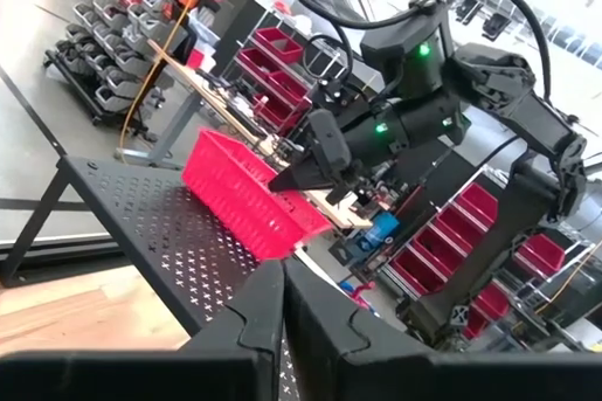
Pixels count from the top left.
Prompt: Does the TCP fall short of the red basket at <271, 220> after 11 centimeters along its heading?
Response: Yes.

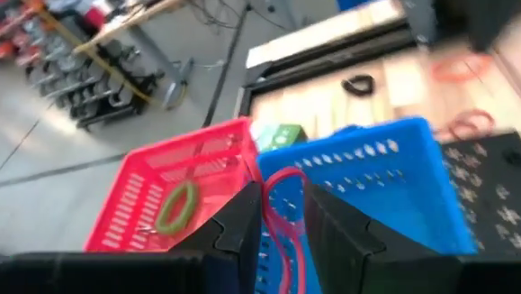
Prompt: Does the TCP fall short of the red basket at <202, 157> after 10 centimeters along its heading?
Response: Yes.

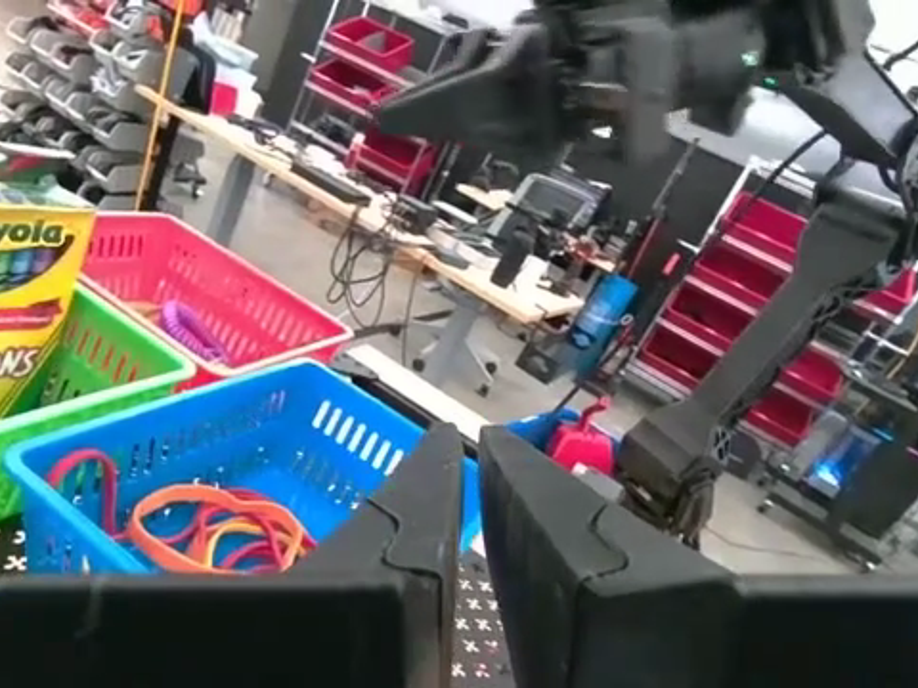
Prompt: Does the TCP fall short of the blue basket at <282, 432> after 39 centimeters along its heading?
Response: No.

